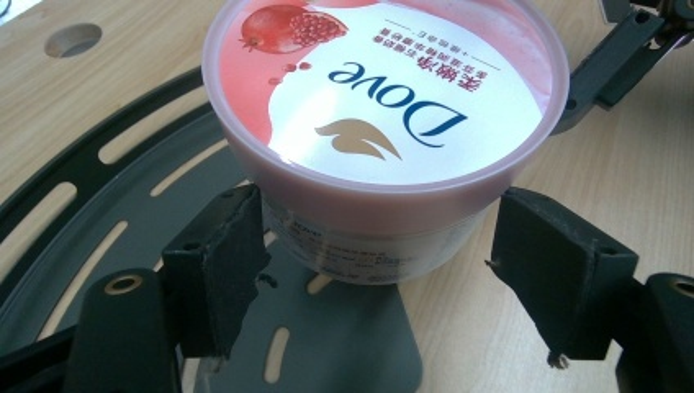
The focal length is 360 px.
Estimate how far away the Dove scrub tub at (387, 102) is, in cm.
7.4
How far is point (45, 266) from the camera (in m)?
0.199
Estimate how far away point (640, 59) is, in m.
0.098
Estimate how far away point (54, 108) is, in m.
0.272
